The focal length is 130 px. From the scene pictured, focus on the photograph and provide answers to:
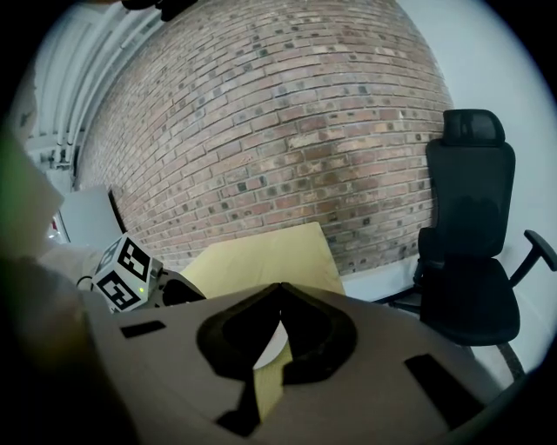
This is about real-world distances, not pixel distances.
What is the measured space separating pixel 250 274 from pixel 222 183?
438 millimetres

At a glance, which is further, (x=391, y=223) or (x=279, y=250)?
(x=391, y=223)

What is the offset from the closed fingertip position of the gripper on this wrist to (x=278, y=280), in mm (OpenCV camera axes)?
(5, 105, 205)

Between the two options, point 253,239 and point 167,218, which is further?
point 167,218

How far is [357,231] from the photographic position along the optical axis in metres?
0.593

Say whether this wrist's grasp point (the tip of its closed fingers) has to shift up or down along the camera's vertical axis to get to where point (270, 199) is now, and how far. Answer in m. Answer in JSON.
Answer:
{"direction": "up", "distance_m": 0.137}

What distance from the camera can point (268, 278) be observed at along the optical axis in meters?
0.329

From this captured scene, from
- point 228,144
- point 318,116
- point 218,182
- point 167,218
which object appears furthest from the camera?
point 167,218

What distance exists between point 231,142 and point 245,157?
0.098 meters

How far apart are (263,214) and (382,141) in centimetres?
64.0

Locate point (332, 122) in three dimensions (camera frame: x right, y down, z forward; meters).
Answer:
(0.212, -0.389, 0.441)

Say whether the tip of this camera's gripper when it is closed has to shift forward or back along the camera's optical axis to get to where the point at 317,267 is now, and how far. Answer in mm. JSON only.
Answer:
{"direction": "forward", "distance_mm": 208}

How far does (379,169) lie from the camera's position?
48.0 centimetres

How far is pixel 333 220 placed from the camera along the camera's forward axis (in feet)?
1.927

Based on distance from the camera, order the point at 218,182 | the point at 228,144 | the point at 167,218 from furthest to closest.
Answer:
the point at 167,218 > the point at 218,182 > the point at 228,144

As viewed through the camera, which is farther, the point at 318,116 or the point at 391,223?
the point at 391,223

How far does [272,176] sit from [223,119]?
351 millimetres

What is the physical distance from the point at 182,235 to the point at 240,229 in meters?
0.438

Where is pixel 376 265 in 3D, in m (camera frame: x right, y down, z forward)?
(0.576, 0.285, 0.651)

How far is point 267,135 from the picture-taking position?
0.491 metres

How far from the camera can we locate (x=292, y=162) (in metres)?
0.520

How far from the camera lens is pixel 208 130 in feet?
1.639

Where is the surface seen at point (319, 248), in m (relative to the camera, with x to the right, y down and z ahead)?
(0.125, 0.094, 0.390)

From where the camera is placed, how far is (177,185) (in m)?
0.612

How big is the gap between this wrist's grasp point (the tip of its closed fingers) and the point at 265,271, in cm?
27.6

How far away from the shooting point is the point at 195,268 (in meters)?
0.486

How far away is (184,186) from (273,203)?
50.4 centimetres
